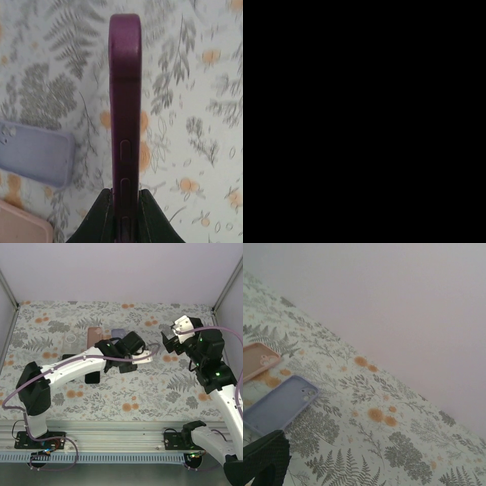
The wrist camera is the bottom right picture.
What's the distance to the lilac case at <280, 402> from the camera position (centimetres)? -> 45.0 centimetres
